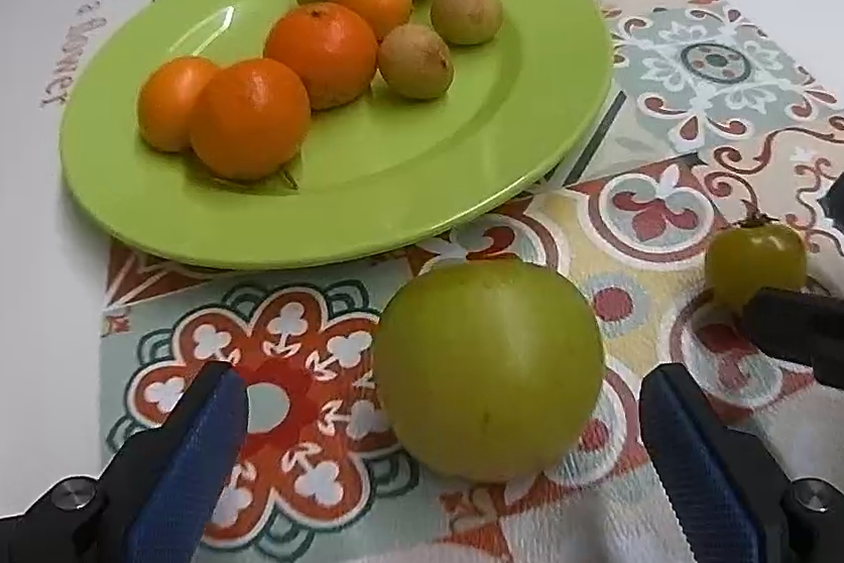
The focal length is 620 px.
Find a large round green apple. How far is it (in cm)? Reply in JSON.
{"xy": [488, 367], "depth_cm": 11.2}
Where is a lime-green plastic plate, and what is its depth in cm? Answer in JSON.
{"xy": [511, 118], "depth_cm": 20.1}
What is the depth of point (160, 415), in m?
0.151
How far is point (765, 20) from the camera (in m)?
0.266
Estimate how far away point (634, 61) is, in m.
0.244
